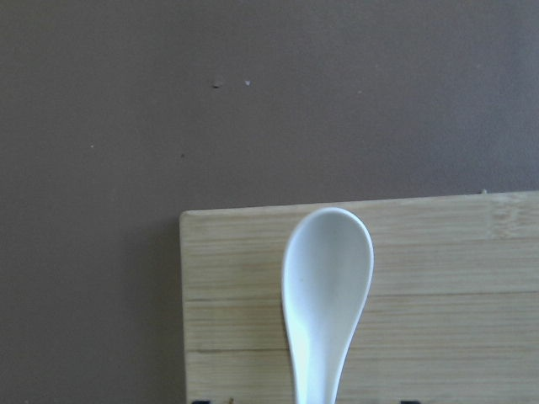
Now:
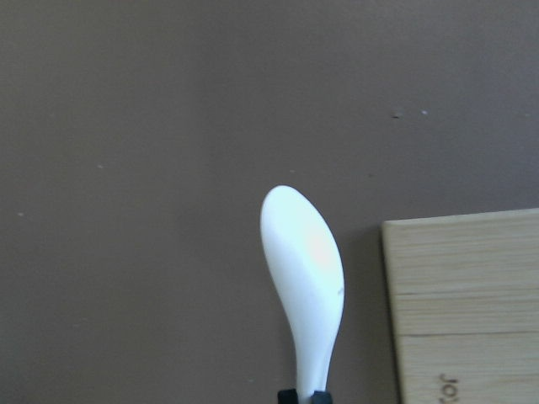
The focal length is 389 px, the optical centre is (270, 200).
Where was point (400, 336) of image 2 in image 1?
[188, 351]
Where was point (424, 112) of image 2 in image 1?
[246, 82]
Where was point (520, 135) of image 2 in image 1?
[349, 117]
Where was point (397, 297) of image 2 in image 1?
[188, 304]
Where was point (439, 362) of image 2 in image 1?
[229, 384]
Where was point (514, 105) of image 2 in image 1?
[345, 81]
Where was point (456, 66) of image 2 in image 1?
[285, 32]
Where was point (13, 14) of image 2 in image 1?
out of view
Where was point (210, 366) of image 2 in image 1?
out of view
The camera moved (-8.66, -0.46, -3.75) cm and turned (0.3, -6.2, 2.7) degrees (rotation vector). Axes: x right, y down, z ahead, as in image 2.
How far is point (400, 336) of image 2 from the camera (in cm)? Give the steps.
Match in image 1: (188, 351)
Lens distortion: small
Corrected for the turn = (188, 351) rotated by (-0.3, 6.2, -2.7) degrees = (238, 354)
Shift in x = 238 − 400 = -162 px
Pixels from centre = 238 − 270 = -32 px
Depth = (focal length × move right − pixels from centre × move ahead) / shift = (389 × (-8.66) − (-32) × (-3.75)) / (-162) = (-3368.74 − 120) / (-162) = -3488.74 / (-162) = 21.5 cm
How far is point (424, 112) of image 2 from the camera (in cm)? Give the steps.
Match in image 1: (246, 82)
Lens distortion: small
Corrected for the turn = (246, 82) rotated by (-0.3, 6.2, -2.7) degrees = (283, 85)
Shift in x = 283 − 424 = -141 px
Pixels from centre = 283 − 270 = 13 px
Depth = (focal length × move right − pixels from centre × move ahead) / shift = (389 × (-8.66) − 13 × (-3.75)) / (-141) = (-3368.74 − (-48.75)) / (-141) = -3319.99 / (-141) = 23.5 cm
